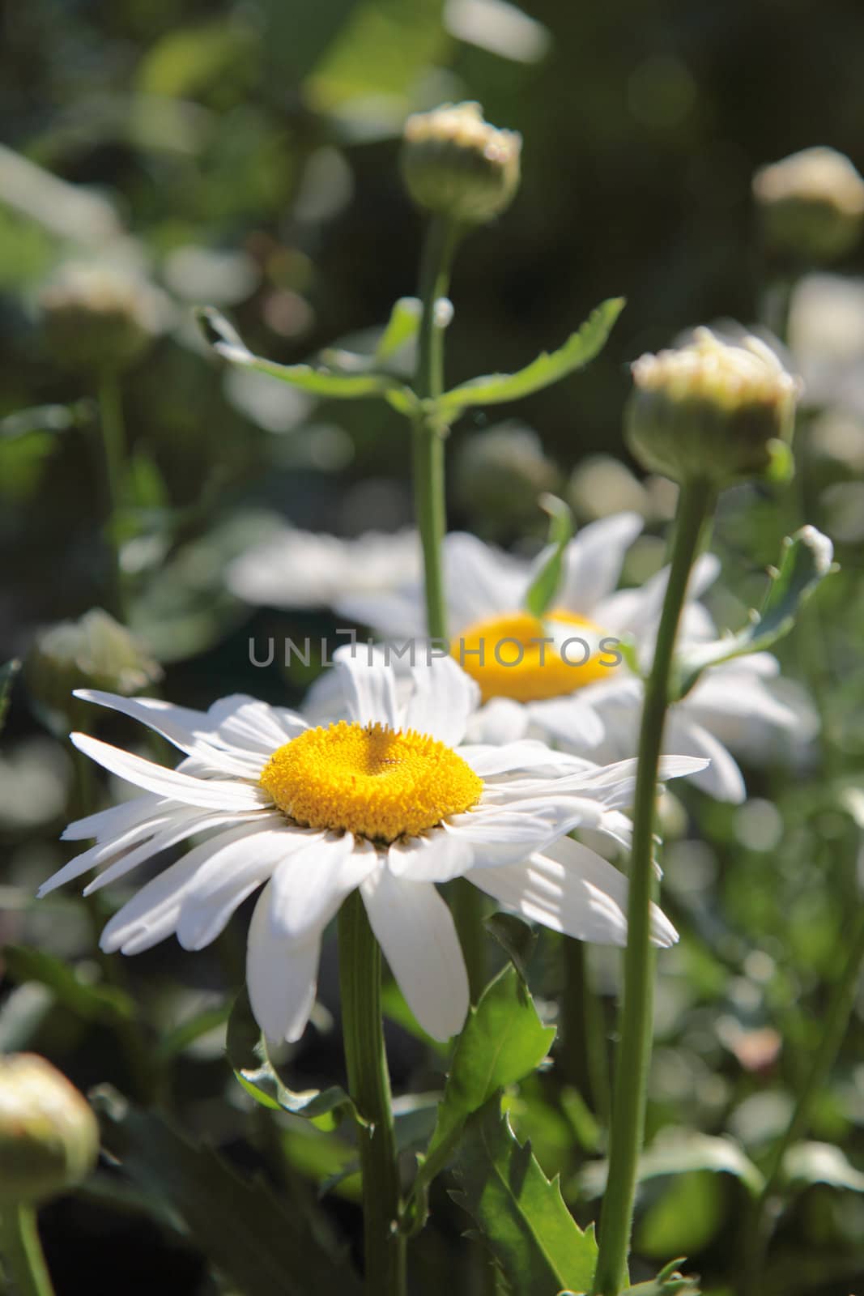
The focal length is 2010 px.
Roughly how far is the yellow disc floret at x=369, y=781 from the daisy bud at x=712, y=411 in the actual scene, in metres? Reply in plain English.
The distance from the yellow disc floret at x=369, y=781 to the daisy bud at x=712, y=411 is 0.069m.
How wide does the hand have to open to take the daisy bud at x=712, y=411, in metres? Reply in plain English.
The daisy bud at x=712, y=411 has a width of 0.018m.
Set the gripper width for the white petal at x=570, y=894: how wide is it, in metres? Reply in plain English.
The real-world width of the white petal at x=570, y=894 is close to 0.011m.
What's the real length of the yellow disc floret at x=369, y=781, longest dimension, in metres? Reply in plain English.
The estimate for the length of the yellow disc floret at x=369, y=781 is 0.028m.
